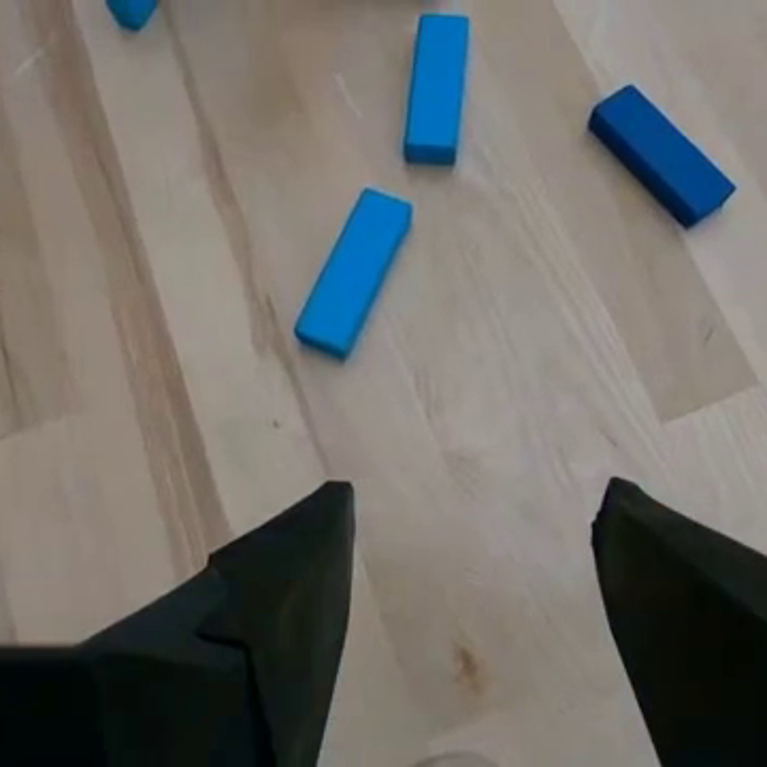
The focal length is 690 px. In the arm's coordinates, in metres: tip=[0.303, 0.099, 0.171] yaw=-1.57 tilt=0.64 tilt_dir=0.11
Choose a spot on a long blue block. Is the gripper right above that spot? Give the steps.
Long blue block: at (633, 128)
Spot straight below the gripper: (478, 553)
Error right in the image ≈ 0.075 m
Error up in the image ≈ 0.193 m
Image right, in the arm's axes = (cos(yaw), sin(yaw)) = (cos(-1.57), sin(-1.57)) = (0.001, -1.000)
Image up, in the arm's axes = (-sin(yaw), cos(yaw)) = (1.000, 0.001)
Move = error right × image right + error up × image up = 0.075 × (0.001, -1.000) + 0.193 × (1.000, 0.001) = (0.193, -0.075) m
Goal = tip + move = (0.303, 0.099) + (0.193, -0.075) = (0.496, 0.024) m
Distance to move = √(0.193² + (-0.075)²) = 0.207 m
Lined up (within 0.02 m)? 0.207 ≥ 0.02, so no
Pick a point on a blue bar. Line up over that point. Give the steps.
Blue bar: at (435, 64)
Spot straight below the gripper: (478, 553)
Error right in the image ≈ -0.017 m
Error up in the image ≈ 0.228 m
Image right, in the arm's axes = (cos(yaw), sin(yaw)) = (cos(-1.57), sin(-1.57)) = (0.001, -1.000)
Image up, in the arm's axes = (-sin(yaw), cos(yaw)) = (1.000, 0.001)
Move = error right × image right + error up × image up = -0.017 × (0.001, -1.000) + 0.228 × (1.000, 0.001) = (0.228, 0.017) m
Goal = tip + move = (0.303, 0.099) + (0.228, 0.017) = (0.531, 0.116) m
Distance to move = √(0.228² + 0.017²) = 0.229 m
Already lined up (within 0.02 m)? 0.229 ≥ 0.02, so no
